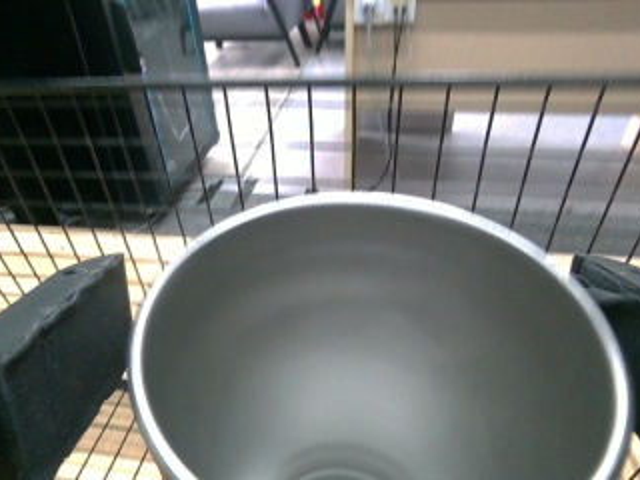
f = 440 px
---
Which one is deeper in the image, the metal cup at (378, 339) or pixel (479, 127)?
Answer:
I think pixel (479, 127).
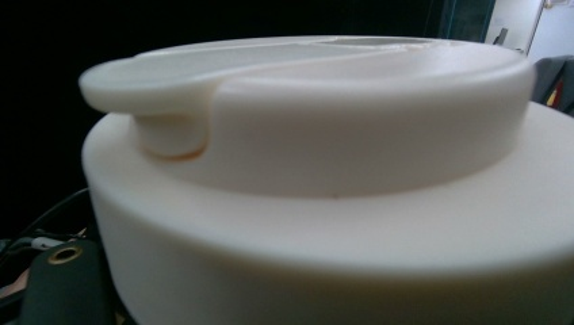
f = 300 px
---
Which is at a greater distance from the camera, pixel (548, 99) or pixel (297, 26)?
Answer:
The more distant is pixel (548, 99).
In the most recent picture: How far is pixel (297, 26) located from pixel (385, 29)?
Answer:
About 16.2 inches, straight-line.
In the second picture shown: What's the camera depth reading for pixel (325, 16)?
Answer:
Its depth is about 51.8 inches.
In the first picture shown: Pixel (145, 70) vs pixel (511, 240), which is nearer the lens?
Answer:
Pixel (511, 240) is closer.
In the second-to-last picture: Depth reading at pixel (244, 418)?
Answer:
Maybe 4.6 inches.
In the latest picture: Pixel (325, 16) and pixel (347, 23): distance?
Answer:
They're about 5.6 inches apart.
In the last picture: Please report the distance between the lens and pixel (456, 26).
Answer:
Its depth is about 54.3 inches.
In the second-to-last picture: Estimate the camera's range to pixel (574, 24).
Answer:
About 47.6 inches from the camera.
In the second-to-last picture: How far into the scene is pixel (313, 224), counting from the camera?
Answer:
Depth: 4.6 inches.
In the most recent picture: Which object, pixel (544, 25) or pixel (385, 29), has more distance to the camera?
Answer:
That would be pixel (544, 25).
